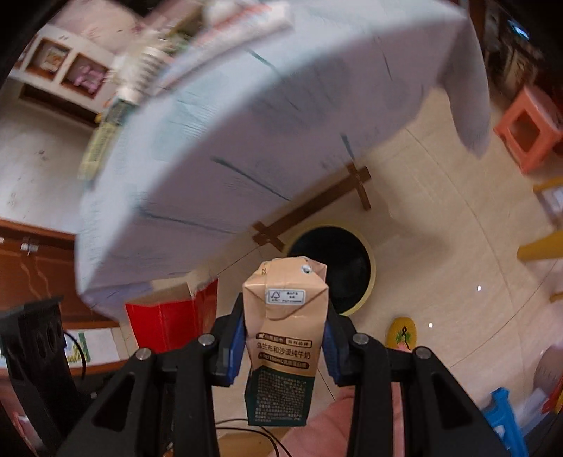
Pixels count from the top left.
the surface at (458, 183) camera range	558 mm
the surface at (432, 128) depth from viewpoint	611 mm
range to the surface at (169, 160)	149 mm
nearer to lens (the surface at (396, 334) / the surface at (290, 406))	the surface at (290, 406)
